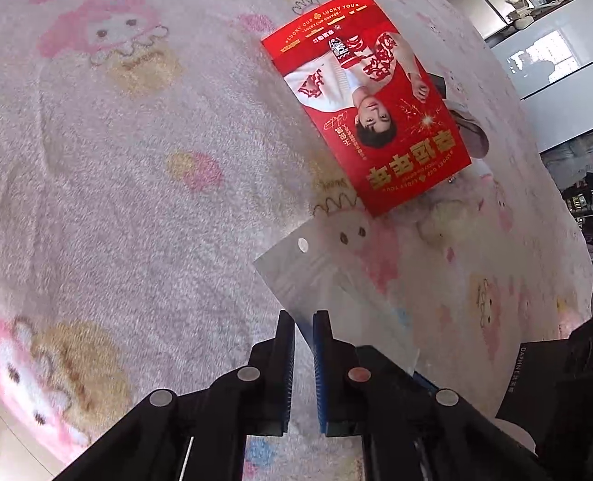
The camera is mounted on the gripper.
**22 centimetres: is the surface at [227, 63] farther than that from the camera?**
no

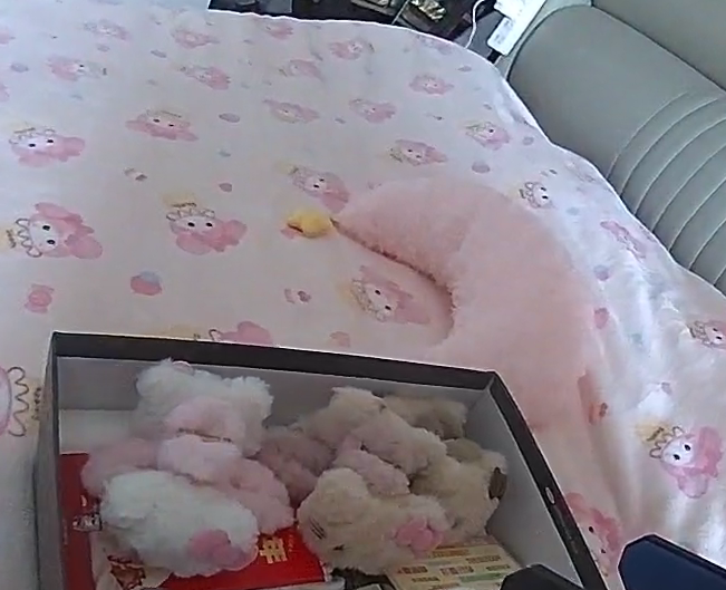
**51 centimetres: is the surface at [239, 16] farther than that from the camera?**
yes

